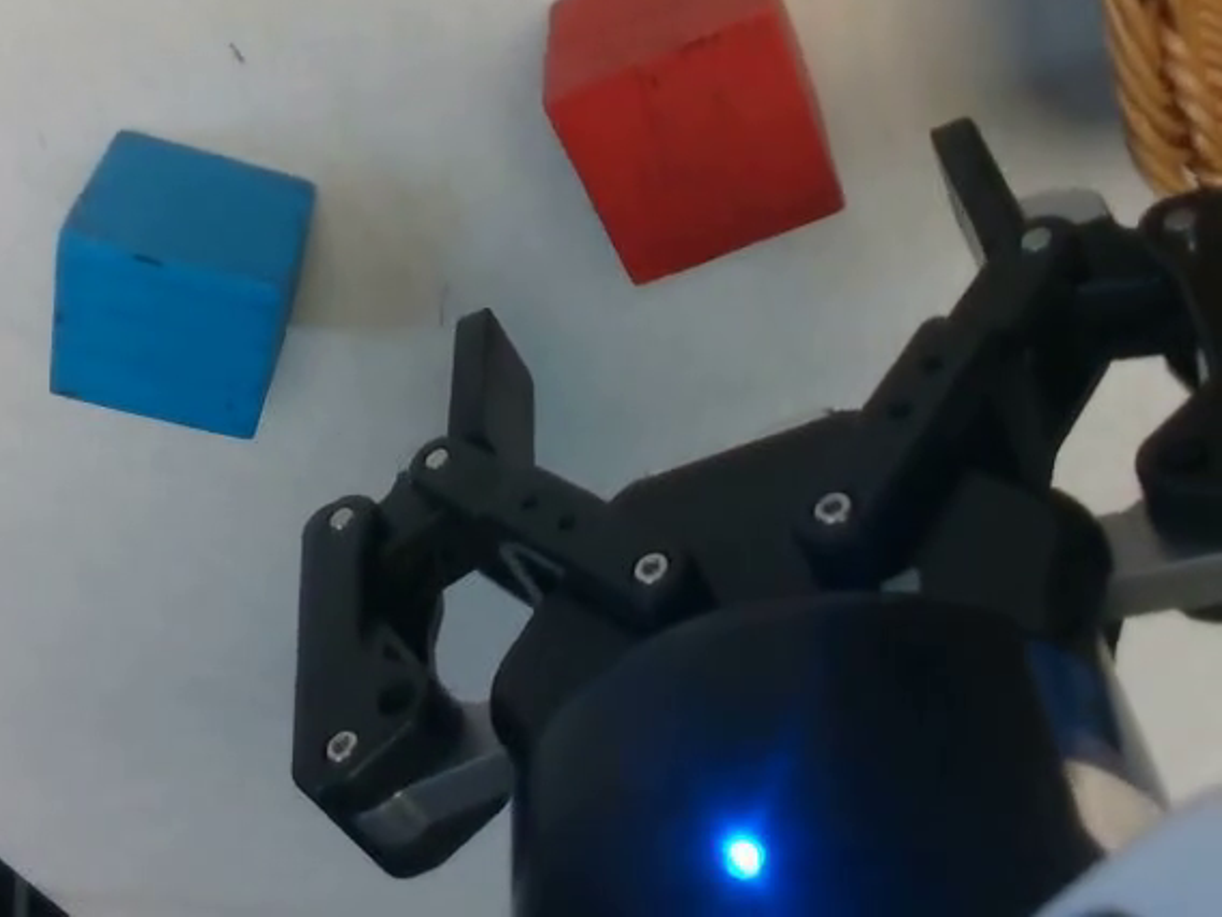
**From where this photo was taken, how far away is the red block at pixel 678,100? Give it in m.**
0.257m

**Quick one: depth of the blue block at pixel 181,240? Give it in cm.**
29.8cm

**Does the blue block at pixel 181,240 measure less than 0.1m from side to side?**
Yes

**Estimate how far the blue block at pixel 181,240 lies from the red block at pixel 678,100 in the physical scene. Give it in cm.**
11.8cm

